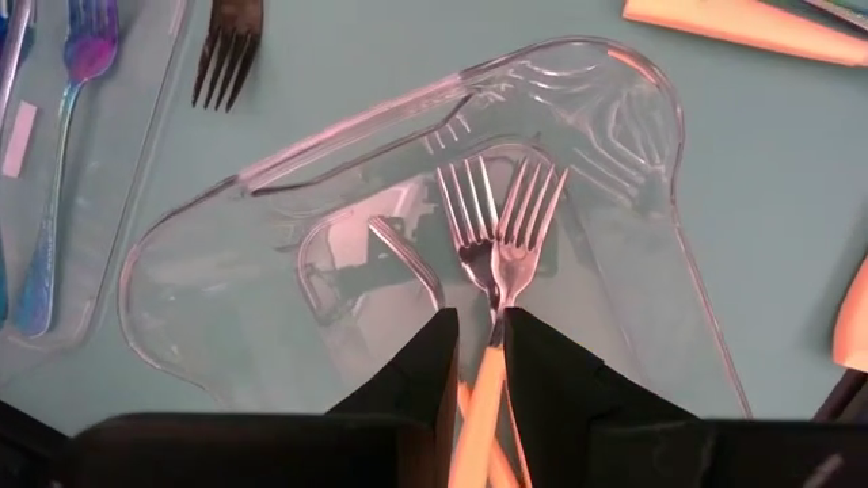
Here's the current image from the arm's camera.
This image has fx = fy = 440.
To grab the dark fork seen at column 233, row 38, should the gripper move toward the right or left side of the image?
Options: left | right
left
To swap the dark fork seen at column 233, row 38 and the blue-teal fork seen at column 91, row 38, which way should someone at the camera slide the blue-teal fork seen at column 91, row 38, right or left?
Options: right | left
right
